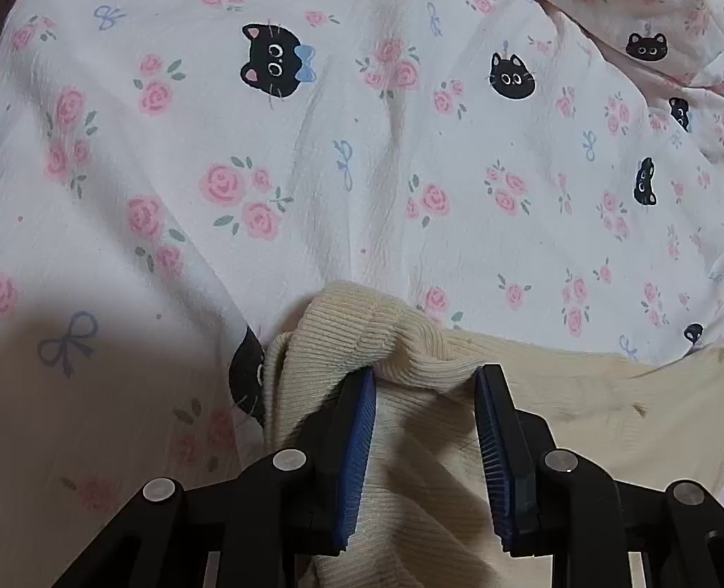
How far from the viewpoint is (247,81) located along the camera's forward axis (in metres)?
0.138

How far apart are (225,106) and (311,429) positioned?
0.347 feet

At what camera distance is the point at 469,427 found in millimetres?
127

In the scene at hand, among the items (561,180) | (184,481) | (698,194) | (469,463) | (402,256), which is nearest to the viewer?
(184,481)

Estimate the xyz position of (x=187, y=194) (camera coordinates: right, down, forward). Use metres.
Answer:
(-0.053, -0.029, 0.122)

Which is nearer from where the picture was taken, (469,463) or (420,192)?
(469,463)

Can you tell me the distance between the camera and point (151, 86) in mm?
122

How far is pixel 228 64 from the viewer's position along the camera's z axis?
0.135 meters

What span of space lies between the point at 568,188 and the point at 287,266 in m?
0.162

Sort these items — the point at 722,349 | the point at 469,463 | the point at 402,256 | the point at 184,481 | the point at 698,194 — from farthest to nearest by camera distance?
the point at 698,194 > the point at 722,349 > the point at 402,256 > the point at 469,463 > the point at 184,481

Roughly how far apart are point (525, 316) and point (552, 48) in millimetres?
166

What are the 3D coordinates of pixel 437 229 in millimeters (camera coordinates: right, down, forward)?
(28, -24, 160)

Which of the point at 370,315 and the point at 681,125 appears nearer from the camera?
the point at 370,315

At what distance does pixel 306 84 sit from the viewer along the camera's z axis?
0.489 ft

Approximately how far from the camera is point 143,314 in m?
0.107

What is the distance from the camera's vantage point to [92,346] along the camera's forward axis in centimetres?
9.9

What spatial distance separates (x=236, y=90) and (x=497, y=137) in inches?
4.87

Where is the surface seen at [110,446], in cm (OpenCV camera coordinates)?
(-6.6, 3.9, 9.4)

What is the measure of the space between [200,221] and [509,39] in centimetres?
19.0

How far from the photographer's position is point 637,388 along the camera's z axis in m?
0.178

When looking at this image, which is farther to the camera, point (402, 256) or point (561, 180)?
point (561, 180)

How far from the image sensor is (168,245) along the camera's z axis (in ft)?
0.344
